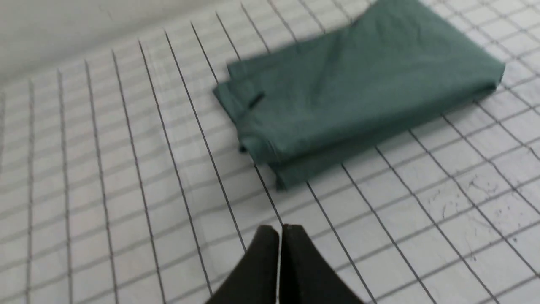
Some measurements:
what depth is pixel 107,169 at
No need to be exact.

Around 20 in

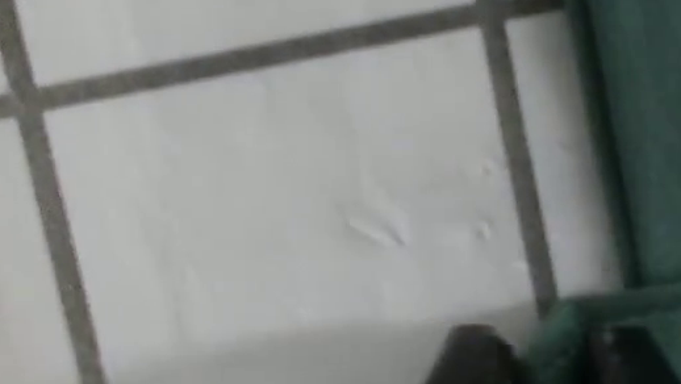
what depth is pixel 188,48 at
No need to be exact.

Around 5 in

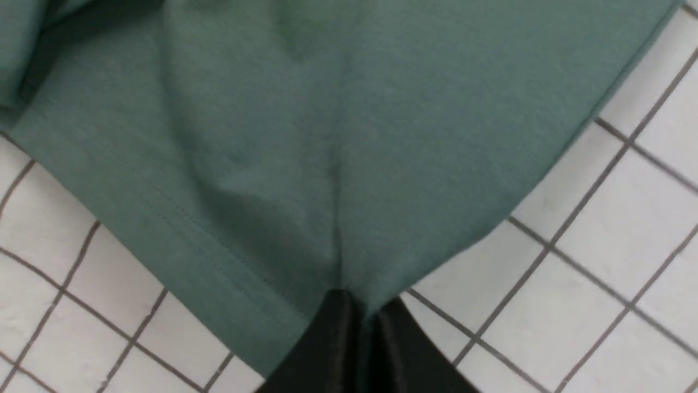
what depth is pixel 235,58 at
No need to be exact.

Around 7 in

